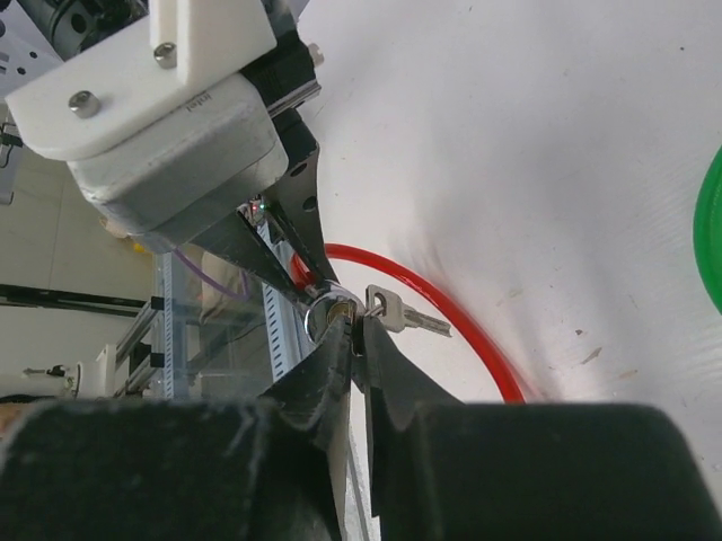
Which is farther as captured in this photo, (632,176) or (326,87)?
(326,87)

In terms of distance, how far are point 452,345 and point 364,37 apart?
38.1 cm

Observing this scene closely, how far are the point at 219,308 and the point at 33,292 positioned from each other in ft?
7.044

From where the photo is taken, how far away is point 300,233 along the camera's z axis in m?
0.200

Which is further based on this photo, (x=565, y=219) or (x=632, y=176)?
(x=565, y=219)

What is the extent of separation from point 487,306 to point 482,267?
0.030 m

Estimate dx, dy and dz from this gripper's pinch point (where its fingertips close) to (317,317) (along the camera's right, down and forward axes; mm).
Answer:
(-16, -1, 19)

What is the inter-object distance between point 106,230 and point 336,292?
117.47 inches

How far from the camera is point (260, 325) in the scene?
595 millimetres

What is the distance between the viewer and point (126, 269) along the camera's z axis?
8.717 feet

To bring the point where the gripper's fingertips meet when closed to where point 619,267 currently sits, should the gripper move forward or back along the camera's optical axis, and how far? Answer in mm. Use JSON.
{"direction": "forward", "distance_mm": 116}

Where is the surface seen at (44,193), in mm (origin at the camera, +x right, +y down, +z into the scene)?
(-1881, -475, 2569)

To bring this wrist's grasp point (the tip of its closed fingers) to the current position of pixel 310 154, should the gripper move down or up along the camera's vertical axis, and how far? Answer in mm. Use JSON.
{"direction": "up", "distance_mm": 61}

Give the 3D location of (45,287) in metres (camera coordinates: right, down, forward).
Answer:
(-1.701, 0.077, 2.331)

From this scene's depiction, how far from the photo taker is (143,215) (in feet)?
0.306

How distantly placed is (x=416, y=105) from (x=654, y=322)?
28.7cm

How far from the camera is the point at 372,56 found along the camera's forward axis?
49.6 centimetres

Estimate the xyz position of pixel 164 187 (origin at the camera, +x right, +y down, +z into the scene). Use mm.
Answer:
(-42, -18, 91)

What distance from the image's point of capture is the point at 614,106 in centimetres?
28.4

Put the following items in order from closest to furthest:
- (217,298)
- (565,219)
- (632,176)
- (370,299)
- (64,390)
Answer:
1. (370,299)
2. (632,176)
3. (565,219)
4. (217,298)
5. (64,390)

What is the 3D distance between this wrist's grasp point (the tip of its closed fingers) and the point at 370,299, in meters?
0.018

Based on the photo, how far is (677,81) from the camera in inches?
10.19

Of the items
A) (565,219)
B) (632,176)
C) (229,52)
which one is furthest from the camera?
(565,219)

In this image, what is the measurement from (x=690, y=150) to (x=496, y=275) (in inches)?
5.47

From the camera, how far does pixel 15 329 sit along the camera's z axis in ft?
7.086

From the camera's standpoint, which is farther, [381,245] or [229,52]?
[381,245]

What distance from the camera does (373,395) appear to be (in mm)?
83
